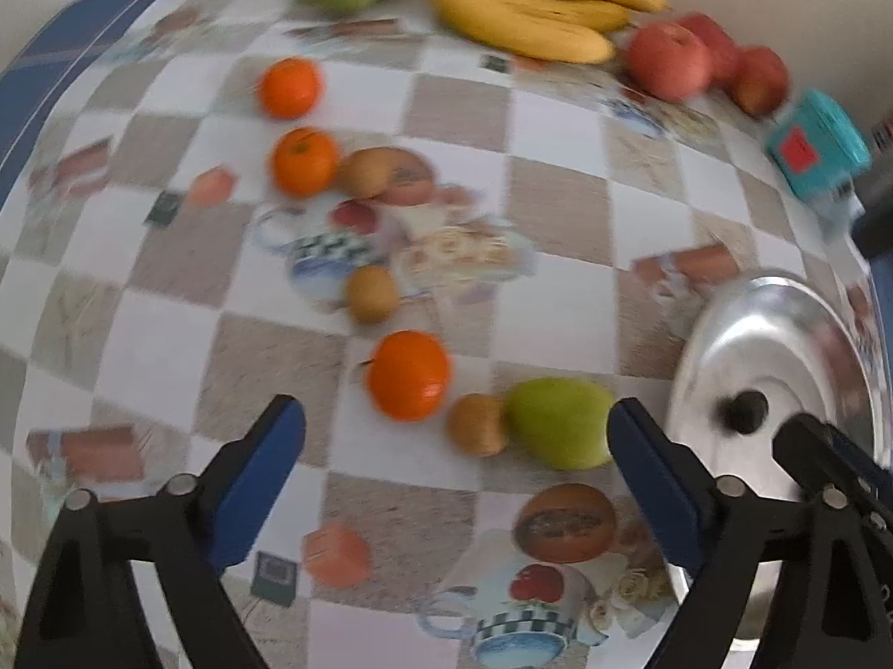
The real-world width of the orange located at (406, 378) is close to 3.0 cm.
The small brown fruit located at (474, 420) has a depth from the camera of 15.7 cm.
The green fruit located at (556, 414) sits 15.3 cm from the camera.
